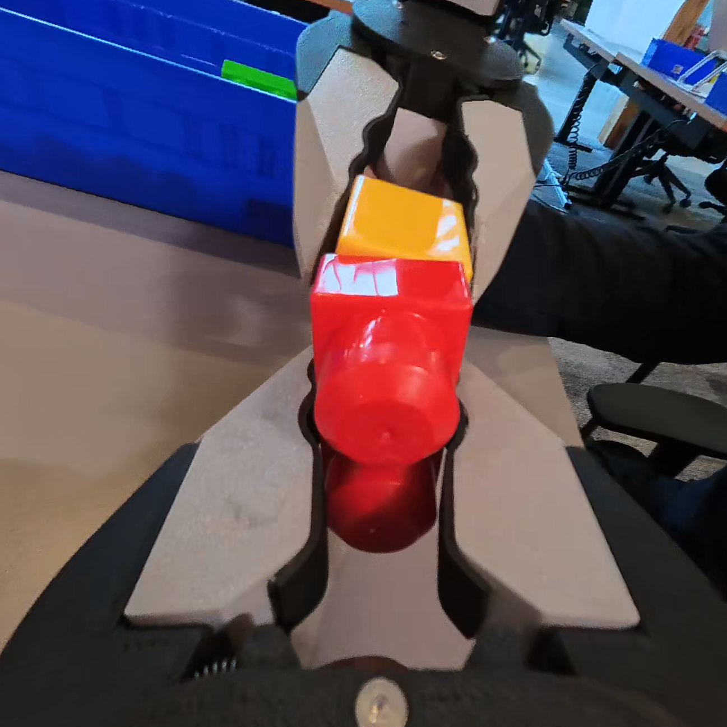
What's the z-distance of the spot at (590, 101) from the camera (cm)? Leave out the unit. 459.1
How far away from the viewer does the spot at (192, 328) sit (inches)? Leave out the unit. 10.7
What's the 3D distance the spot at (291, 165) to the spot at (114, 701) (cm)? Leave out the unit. 30.7
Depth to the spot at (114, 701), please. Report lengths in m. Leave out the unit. 0.053
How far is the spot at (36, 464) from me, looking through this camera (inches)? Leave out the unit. 7.7
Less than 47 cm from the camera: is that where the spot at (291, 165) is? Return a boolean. true
